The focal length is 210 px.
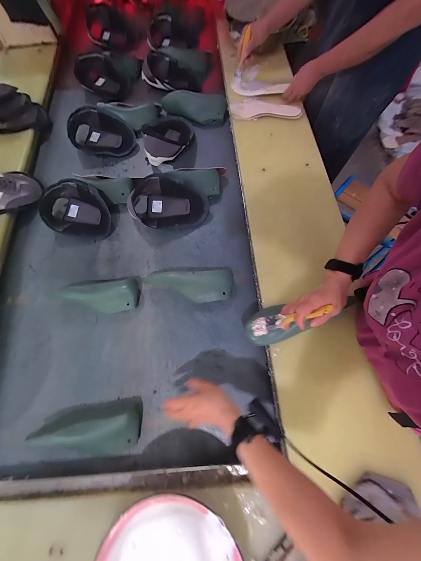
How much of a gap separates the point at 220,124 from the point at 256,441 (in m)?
1.01

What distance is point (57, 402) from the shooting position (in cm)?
53.0

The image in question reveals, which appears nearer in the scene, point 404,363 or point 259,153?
point 404,363

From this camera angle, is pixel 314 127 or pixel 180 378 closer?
pixel 180 378

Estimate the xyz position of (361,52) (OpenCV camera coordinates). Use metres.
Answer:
(0.421, -0.637, 0.574)

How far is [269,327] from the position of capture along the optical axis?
0.42m

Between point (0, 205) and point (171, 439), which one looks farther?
point (0, 205)

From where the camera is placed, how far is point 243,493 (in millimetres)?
408

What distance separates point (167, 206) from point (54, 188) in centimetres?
33.7

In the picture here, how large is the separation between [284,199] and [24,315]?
2.799ft

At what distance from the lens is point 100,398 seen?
1.728 feet

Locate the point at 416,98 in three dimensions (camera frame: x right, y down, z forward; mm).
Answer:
(1647, -1455, 1645)

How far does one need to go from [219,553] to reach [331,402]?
0.35m

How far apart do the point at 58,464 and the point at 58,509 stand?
0.09 meters

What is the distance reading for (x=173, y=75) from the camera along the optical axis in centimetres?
85.5

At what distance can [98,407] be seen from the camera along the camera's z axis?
0.51 metres

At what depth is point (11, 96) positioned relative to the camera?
71.2 centimetres

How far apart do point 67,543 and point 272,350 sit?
552 mm

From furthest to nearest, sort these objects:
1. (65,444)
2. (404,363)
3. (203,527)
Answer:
(65,444) → (203,527) → (404,363)

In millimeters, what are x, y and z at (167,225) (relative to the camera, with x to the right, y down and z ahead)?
(-135, -171, 642)

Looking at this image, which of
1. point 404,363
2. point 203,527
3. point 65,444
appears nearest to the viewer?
point 404,363

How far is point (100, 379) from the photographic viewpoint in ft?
1.78

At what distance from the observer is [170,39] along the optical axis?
2.998ft
